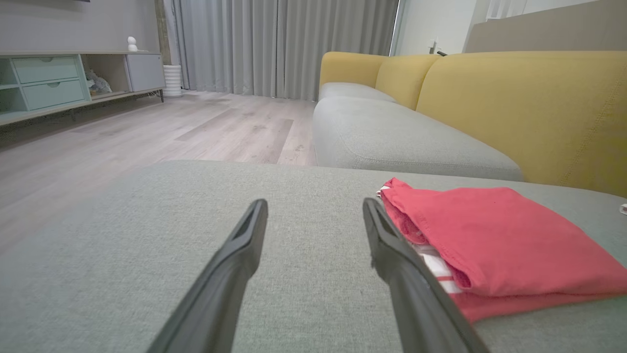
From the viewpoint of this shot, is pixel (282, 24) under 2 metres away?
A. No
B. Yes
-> A
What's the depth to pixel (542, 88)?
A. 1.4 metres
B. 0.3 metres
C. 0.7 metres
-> C
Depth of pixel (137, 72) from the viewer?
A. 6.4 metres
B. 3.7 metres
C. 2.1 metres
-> C
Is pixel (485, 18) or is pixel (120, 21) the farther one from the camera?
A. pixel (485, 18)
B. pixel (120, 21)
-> B
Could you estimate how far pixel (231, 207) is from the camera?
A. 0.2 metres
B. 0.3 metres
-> B
